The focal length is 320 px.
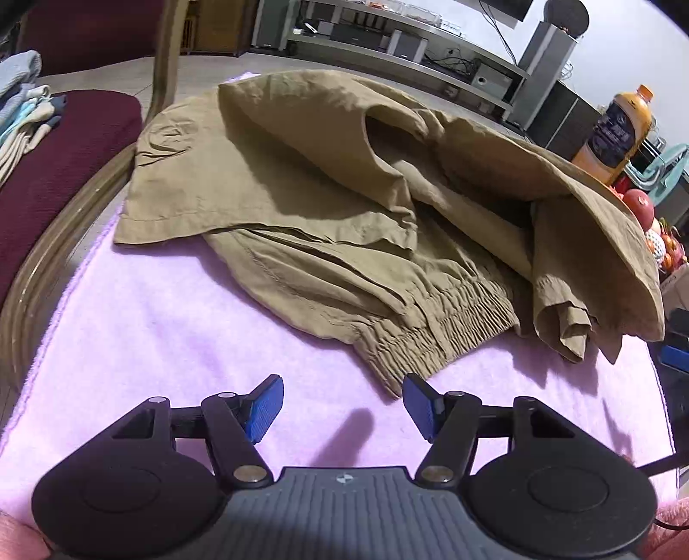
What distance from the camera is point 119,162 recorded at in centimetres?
23.0

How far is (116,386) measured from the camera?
0.146 m

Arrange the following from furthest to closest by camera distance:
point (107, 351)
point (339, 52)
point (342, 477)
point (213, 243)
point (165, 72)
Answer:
1. point (339, 52)
2. point (165, 72)
3. point (213, 243)
4. point (107, 351)
5. point (342, 477)

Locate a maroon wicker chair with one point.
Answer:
[64, 172]

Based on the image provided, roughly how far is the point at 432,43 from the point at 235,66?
1353 millimetres

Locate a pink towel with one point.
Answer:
(172, 344)

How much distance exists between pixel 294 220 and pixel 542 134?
2.543m

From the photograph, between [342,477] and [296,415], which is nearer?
[342,477]

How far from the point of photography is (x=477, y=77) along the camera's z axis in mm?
1694

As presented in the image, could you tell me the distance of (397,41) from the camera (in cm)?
151.4

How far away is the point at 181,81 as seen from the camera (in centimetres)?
119.9

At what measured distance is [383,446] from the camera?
17.5 centimetres

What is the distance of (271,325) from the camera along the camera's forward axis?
0.198 m

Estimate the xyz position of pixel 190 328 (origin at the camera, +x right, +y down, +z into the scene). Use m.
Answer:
(-0.095, 0.013, 0.181)

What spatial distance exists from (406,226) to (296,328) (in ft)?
0.396

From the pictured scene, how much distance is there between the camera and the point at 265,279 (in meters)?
0.202

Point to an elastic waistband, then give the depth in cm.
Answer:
[435, 327], 20.5 cm

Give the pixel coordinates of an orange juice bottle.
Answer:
[616,133]

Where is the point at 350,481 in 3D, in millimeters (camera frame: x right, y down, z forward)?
(1, 37, 61)

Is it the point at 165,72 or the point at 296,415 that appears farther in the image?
the point at 165,72

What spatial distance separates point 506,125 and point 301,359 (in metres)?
2.573
